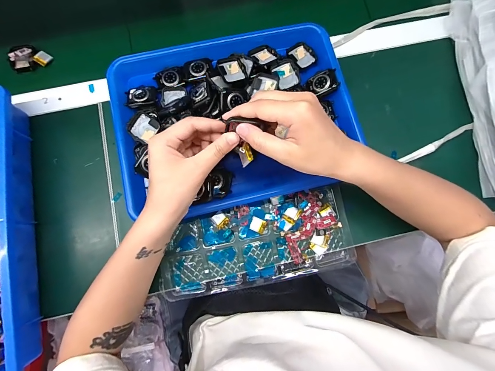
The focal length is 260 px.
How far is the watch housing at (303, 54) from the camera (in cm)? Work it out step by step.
Endpoints: (292, 46), (311, 65)
True size ≈ 4.1 cm
Size in the image = √((311 − 292)² + (65 − 46)²) = 27 px
Distance = focal length × true size / size in the image = 260 × 4.1 / 27 = 39.5 cm
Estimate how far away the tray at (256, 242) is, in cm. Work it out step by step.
Endpoints: (160, 266), (347, 224)
True size ≈ 26.4 cm
Size in the image = √((347 − 160)² + (266 − 224)²) = 192 px
Distance = focal length × true size / size in the image = 260 × 26.4 / 192 = 35.8 cm
